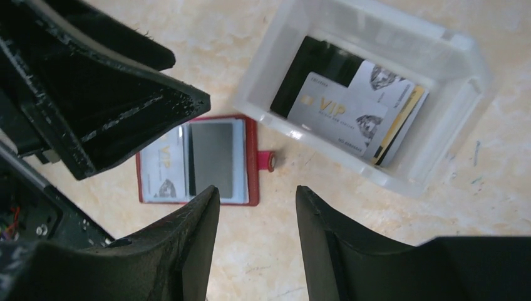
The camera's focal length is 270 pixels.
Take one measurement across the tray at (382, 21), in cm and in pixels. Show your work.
Actual size: about 18.2 cm
Opposite edges: (268, 29), (460, 130)
Size in pixels = sqrt((460 - 268)^2 + (130 - 29)^2) = 217 px
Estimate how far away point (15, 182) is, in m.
0.389
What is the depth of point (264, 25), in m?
0.299
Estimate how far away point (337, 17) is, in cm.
23.7
